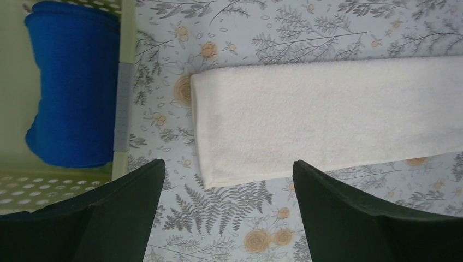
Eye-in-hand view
Q: Fingertips to the pale green basket at column 123, row 82: how far (centimetres)? Roughly is fine. Just the number.
A: 12
Q: Say whether the arm needs to shift left or right to align with the royal blue towel at column 71, row 88.
A: left
Q: how far in front of the tool tip is the royal blue towel at column 71, row 88, along the approach
[centimetres] Roughly is fine. Just the number.
A: 9
